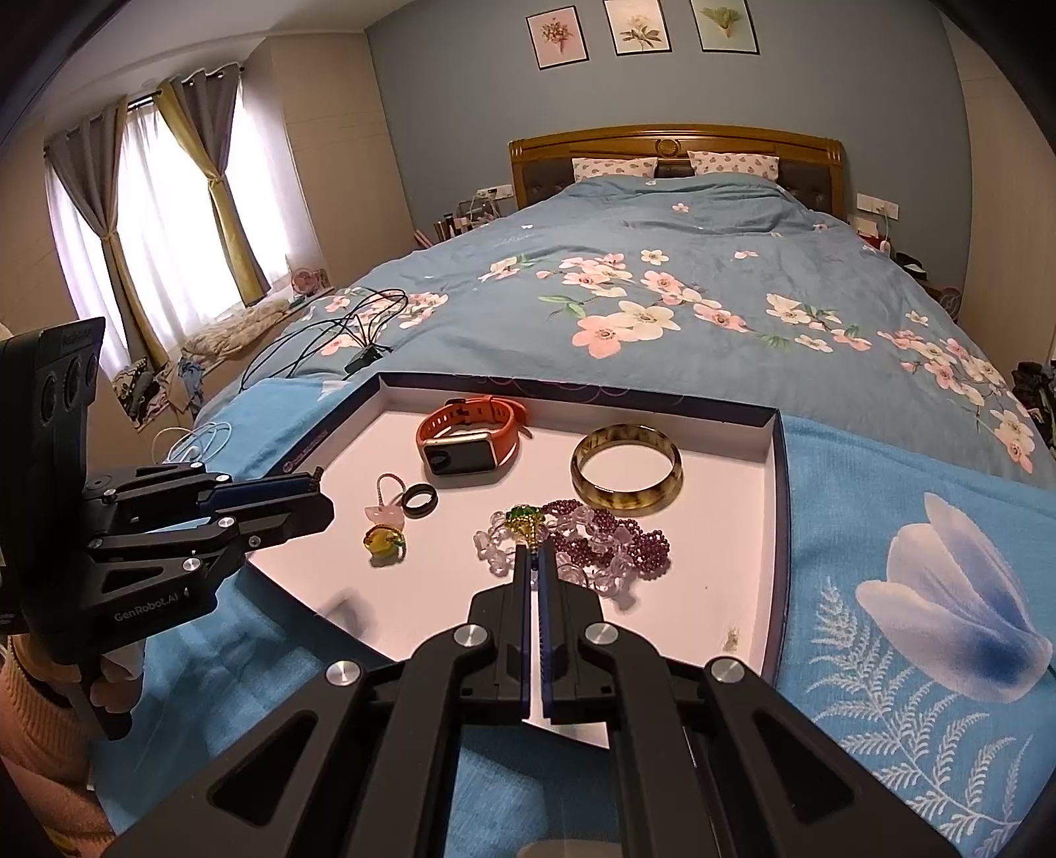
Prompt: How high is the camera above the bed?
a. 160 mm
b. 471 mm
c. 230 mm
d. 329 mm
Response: a. 160 mm

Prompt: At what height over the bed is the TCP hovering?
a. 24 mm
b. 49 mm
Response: b. 49 mm

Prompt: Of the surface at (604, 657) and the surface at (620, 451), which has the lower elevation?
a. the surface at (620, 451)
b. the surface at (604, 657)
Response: a. the surface at (620, 451)

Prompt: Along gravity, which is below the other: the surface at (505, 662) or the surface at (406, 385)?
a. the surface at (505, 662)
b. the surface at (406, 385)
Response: b. the surface at (406, 385)

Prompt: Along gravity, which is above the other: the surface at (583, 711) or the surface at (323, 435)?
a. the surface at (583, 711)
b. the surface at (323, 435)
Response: a. the surface at (583, 711)

